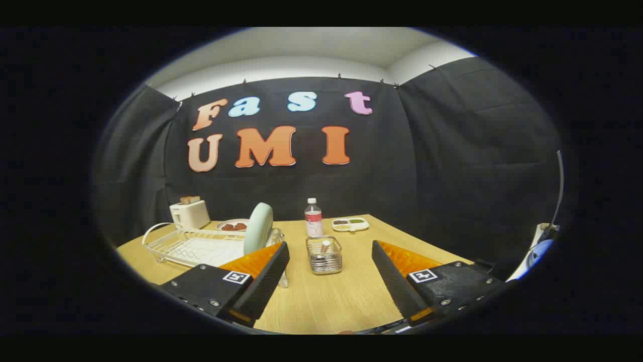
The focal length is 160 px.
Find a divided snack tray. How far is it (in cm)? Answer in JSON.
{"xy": [350, 224], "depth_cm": 69.1}
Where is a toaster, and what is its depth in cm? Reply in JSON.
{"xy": [190, 213], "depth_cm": 52.4}
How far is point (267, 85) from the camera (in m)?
0.798
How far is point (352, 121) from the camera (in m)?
0.869
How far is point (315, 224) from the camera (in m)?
0.560
